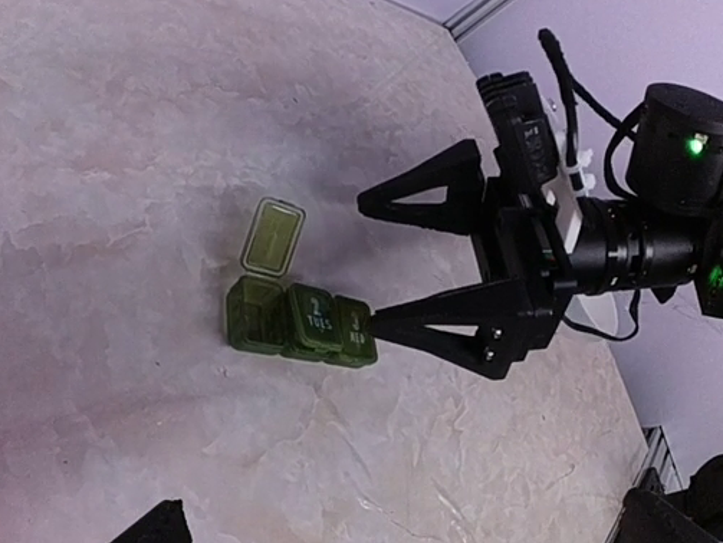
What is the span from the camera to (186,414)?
0.755ft

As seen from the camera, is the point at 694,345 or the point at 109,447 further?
the point at 694,345

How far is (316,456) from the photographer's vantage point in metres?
0.27

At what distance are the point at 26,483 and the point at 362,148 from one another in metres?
0.35

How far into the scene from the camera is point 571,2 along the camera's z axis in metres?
0.67

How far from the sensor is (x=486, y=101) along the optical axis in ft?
0.67

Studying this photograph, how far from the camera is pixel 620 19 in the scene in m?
0.63

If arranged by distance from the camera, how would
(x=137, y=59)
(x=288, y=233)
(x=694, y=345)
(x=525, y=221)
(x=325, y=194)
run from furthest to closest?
1. (x=694, y=345)
2. (x=325, y=194)
3. (x=137, y=59)
4. (x=288, y=233)
5. (x=525, y=221)

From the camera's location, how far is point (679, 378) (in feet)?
2.12

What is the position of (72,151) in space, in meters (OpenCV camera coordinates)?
(-0.158, -0.065, 0.242)

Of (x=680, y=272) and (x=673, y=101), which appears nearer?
(x=673, y=101)

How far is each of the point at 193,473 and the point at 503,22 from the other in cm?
80.4

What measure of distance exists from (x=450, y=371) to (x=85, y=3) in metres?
0.38

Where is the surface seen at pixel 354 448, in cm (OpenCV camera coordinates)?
(-0.5, 10.5, 28.9)

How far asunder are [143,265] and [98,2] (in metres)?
0.20

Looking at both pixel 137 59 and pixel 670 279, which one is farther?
pixel 137 59

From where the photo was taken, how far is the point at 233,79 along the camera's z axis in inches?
13.89

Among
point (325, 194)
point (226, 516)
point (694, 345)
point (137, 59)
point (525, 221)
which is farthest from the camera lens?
point (694, 345)

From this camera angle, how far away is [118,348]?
22.1 cm

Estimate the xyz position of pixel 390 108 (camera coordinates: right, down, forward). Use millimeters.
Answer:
(27, -164, 493)

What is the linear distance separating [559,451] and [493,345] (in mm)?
263

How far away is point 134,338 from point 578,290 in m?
0.23

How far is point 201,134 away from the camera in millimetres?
311
